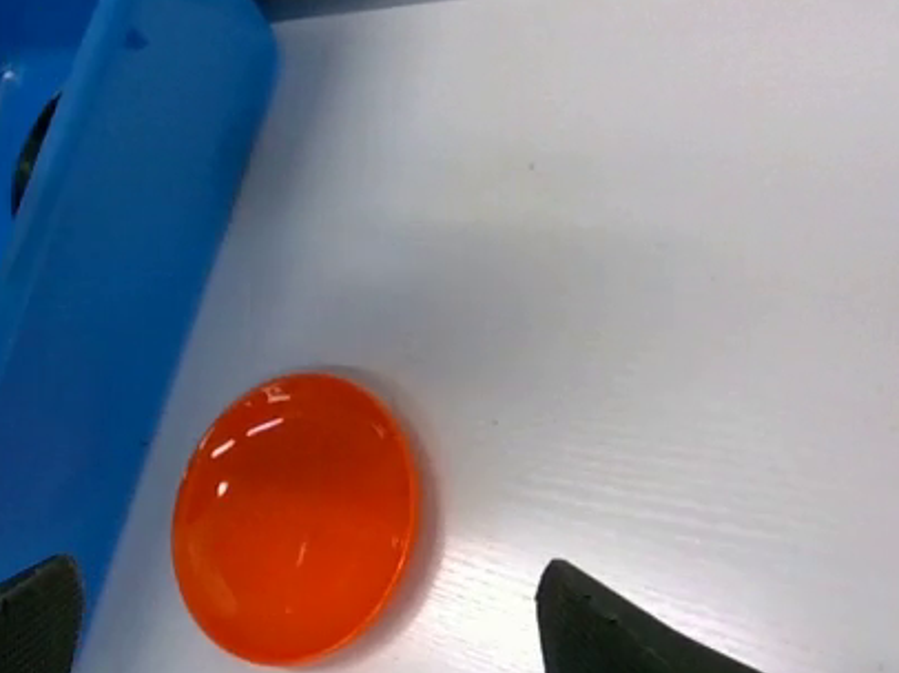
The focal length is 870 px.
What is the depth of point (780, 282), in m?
0.356
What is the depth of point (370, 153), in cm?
49.0
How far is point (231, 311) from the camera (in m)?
0.518
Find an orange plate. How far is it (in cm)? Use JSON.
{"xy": [300, 494], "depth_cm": 45.2}
